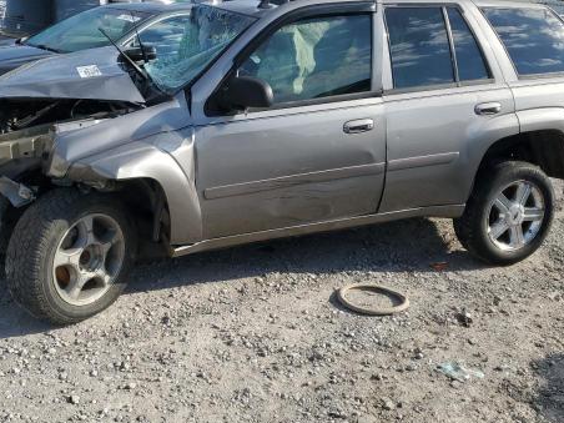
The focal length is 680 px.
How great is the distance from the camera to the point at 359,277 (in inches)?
193

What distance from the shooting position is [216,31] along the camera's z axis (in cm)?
461

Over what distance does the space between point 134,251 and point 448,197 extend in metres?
2.24

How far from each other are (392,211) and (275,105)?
121 cm

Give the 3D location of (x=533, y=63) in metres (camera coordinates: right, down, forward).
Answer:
(1.89, -1.12, 5.13)

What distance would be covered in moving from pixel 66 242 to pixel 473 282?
2.81 metres

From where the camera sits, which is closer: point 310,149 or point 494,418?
point 494,418

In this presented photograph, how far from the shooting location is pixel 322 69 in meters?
4.40

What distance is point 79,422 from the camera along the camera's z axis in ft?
10.5

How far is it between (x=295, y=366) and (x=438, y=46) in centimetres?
248

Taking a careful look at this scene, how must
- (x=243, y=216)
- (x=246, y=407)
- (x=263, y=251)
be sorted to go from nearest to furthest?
(x=246, y=407) → (x=243, y=216) → (x=263, y=251)

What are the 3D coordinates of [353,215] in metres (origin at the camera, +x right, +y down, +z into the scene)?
(0.49, 0.02, 4.68)

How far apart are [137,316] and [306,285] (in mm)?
1183

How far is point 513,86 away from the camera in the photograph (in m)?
4.96

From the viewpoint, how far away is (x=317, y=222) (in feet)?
15.0

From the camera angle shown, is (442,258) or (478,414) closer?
(478,414)

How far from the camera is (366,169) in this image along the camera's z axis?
4.53 m

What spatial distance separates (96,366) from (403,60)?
2775mm

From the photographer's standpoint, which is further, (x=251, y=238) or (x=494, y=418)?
(x=251, y=238)

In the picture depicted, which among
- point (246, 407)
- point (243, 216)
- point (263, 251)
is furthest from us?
point (263, 251)

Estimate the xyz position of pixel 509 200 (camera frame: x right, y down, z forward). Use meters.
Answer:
(1.70, -0.09, 5.14)

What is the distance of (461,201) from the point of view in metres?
4.96

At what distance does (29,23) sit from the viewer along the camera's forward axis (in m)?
9.83
